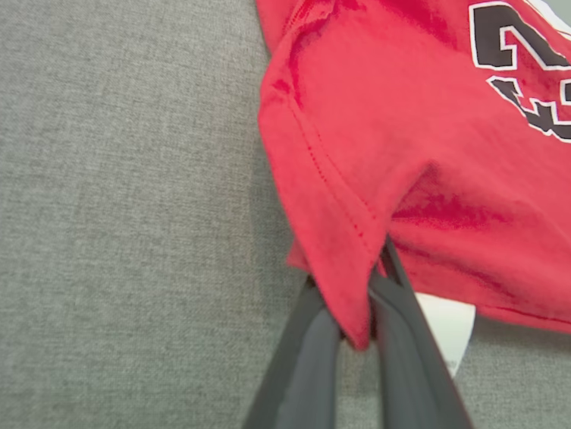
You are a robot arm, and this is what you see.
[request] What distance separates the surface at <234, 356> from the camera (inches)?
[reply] 4.8 in
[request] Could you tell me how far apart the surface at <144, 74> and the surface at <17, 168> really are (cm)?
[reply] 5.9 cm
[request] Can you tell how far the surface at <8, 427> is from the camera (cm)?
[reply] 10.2 cm
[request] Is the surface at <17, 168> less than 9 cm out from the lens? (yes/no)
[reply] No
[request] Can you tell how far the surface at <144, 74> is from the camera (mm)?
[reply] 158 mm
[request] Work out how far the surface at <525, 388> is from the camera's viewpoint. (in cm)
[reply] 14.3 cm
